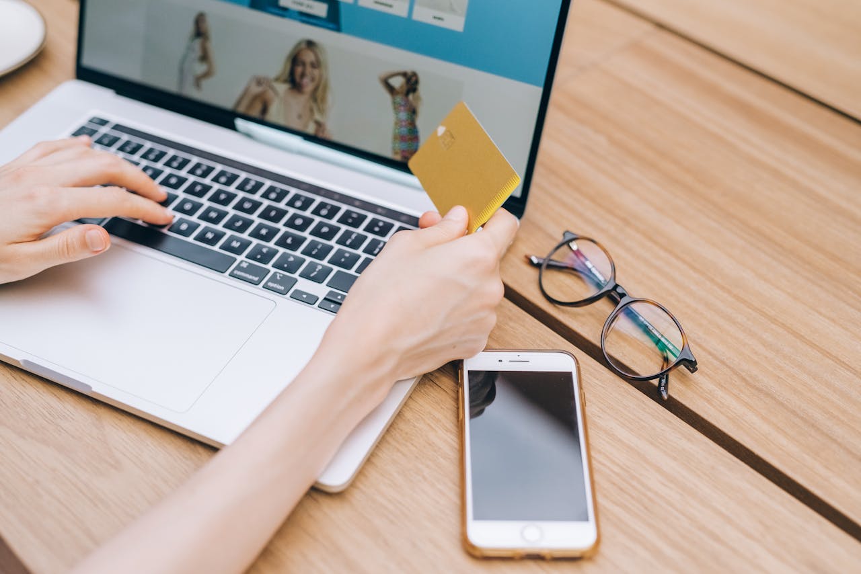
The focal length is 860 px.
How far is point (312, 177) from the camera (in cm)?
63.3
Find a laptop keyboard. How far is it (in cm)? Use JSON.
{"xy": [251, 218], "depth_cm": 59.3}
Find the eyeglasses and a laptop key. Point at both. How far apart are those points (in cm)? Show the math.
Eyeglasses: at (630, 319), depth ≈ 57.6 cm
Laptop key: at (171, 245), depth ≈ 57.8 cm
Difference across the image ≈ 31.2 cm
Depth difference = 57.8 − 57.6 = 0.2 cm
Straight-line distance = √(difference across the image² + depth difference²) = √(31.2² + 0.2²) = 31.2 cm
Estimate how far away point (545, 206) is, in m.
0.65
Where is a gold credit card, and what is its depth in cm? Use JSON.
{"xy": [464, 169], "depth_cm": 53.5}
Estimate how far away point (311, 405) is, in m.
0.47
